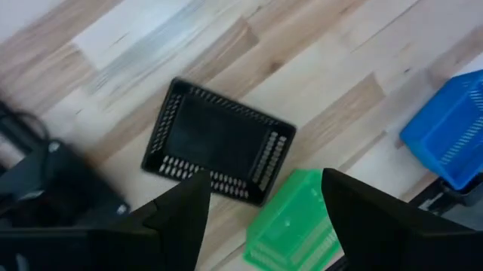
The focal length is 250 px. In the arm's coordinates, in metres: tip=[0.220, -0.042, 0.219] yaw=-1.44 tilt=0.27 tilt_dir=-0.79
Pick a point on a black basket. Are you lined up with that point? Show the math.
Black basket: at (213, 135)
Where the gripper would land: (214, 121)
Error right in the image ≈ -0.003 m
Error up in the image ≈ -0.020 m
Image right, in the arm's axes = (cos(yaw), sin(yaw)) = (cos(-1.44), sin(-1.44)) = (0.130, -0.991)
Image up, in the arm's axes = (-sin(yaw), cos(yaw)) = (0.991, 0.130)
Move = error right × image right + error up × image up = -0.003 × (0.130, -0.991) + (-0.020) × (0.991, 0.130) = (-0.020, 0.000) m
Goal = tip + move = (0.220, -0.042) + (-0.020, 0.000) = (0.200, -0.042) m
Length of the move = √((-0.020)² + 0.000²) = 0.02000 m
Lined up (within 0.02 m)? 0.02000 ≥ 0.02, so no
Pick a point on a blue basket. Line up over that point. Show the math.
Blue basket: at (441, 135)
Where the gripper would land: (214, 121)
Error right in the image ≈ 0.381 m
Error up in the image ≈ -0.033 m
Image right, in the arm's axes = (cos(yaw), sin(yaw)) = (cos(-1.44), sin(-1.44)) = (0.130, -0.991)
Image up, in the arm's axes = (-sin(yaw), cos(yaw)) = (0.991, 0.130)
Move = error right × image right + error up × image up = 0.381 × (0.130, -0.991) + (-0.033) × (0.991, 0.130) = (0.017, -0.382) m
Goal = tip + move = (0.220, -0.042) + (0.017, -0.382) = (0.237, -0.424) m
Length of the move = √(0.017² + (-0.382)²) = 0.382 m
Lined up already (within 0.02 m)? 0.382 ≥ 0.02, so no
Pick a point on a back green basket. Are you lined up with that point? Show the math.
Back green basket: at (292, 242)
Where the gripper would land: (214, 121)
Error right in the image ≈ 0.120 m
Error up in the image ≈ -0.200 m
Image right, in the arm's axes = (cos(yaw), sin(yaw)) = (cos(-1.44), sin(-1.44)) = (0.130, -0.991)
Image up, in the arm's axes = (-sin(yaw), cos(yaw)) = (0.991, 0.130)
Move = error right × image right + error up × image up = 0.120 × (0.130, -0.991) + (-0.200) × (0.991, 0.130) = (-0.183, -0.145) m
Goal = tip + move = (0.220, -0.042) + (-0.183, -0.145) = (0.037, -0.187) m
Length of the move = √((-0.183)² + (-0.145)²) = 0.233 m
Lined up (within 0.02 m)? 0.233 ≥ 0.02, so no
